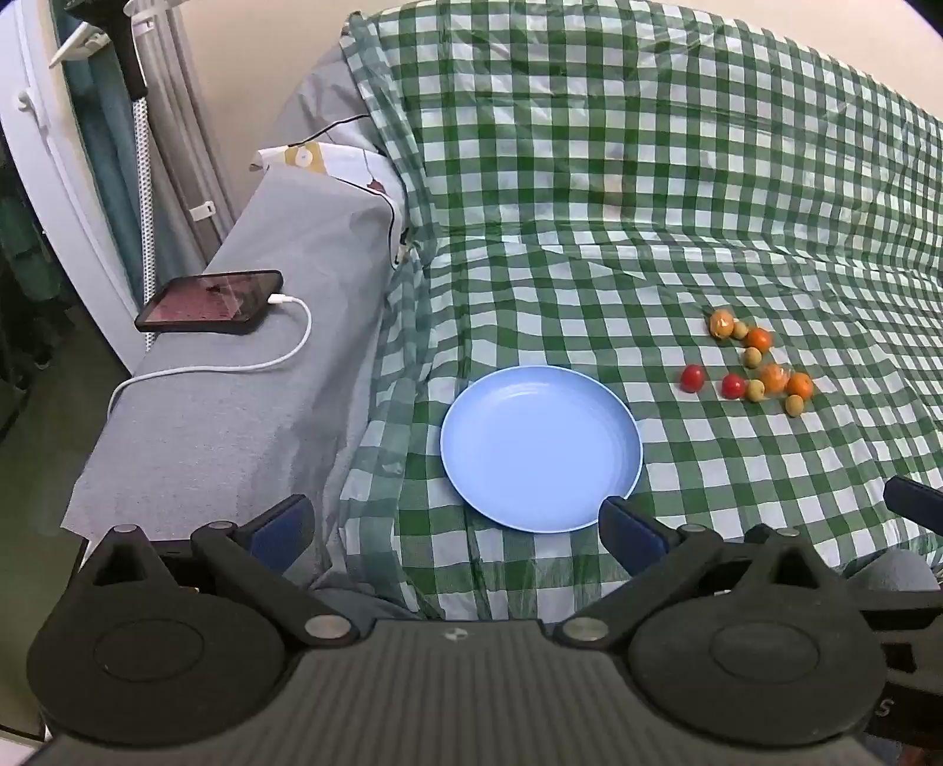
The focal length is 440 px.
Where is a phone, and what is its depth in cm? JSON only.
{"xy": [210, 302], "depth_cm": 38.7}
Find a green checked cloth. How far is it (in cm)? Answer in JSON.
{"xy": [649, 207], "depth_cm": 69.3}
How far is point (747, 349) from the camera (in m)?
0.51
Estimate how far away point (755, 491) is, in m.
0.40
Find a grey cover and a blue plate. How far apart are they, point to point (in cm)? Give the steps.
Grey cover: pixel (236, 425), depth ≈ 32.0 cm
Blue plate: pixel (541, 448), depth ≈ 46.0 cm
Gap across the image ≈ 26.8 cm
Depth gap = 46.0 - 32.0 = 14.0 cm
Distance = √(gap across the image² + depth gap²) = √(26.8² + 14.0²) = 30.2 cm
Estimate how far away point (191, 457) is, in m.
0.29
